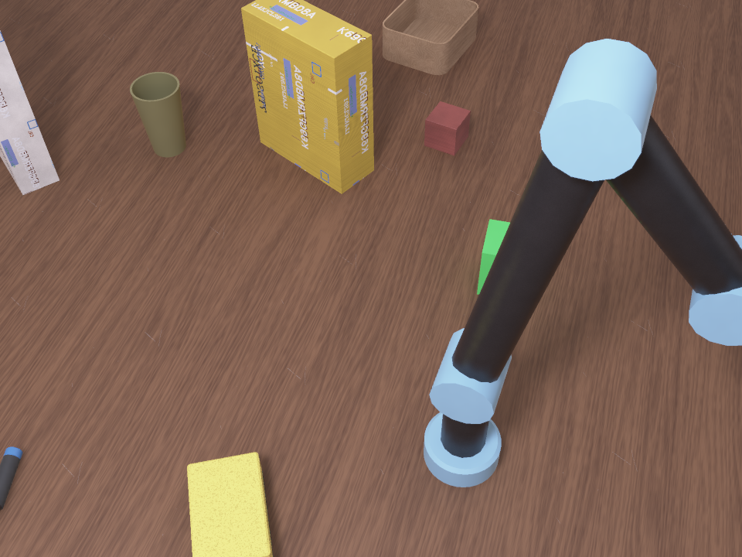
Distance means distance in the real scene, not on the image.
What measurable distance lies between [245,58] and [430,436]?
0.775m

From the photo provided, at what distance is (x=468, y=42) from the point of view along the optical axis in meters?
1.368

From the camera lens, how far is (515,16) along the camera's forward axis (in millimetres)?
1435

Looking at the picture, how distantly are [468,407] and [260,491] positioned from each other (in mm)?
224

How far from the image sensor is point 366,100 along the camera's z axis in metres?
1.079

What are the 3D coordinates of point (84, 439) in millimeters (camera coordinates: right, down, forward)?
(-309, 174, 902)

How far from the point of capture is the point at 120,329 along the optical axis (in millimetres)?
1000

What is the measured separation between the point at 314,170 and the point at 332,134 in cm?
9.7

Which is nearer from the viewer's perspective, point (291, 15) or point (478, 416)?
point (478, 416)

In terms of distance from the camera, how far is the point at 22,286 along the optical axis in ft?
3.438

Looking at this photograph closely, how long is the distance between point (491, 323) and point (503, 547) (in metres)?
0.270

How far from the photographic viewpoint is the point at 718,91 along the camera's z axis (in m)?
1.288

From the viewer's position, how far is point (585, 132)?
496 mm

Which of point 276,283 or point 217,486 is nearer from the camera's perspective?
point 217,486

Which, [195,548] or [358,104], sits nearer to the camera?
[195,548]

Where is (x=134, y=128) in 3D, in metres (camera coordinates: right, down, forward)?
(-0.353, -0.224, 1.250)

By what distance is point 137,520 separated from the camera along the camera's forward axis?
2.758ft
